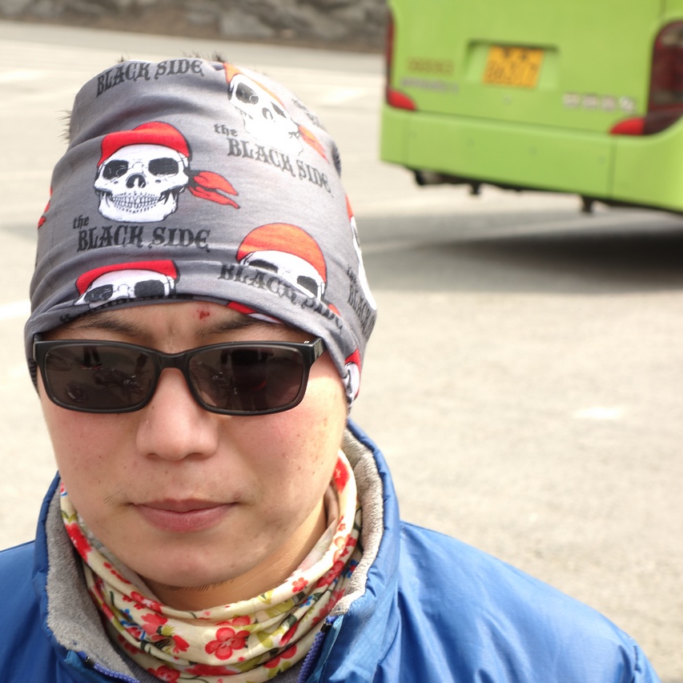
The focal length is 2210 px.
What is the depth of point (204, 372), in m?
1.135
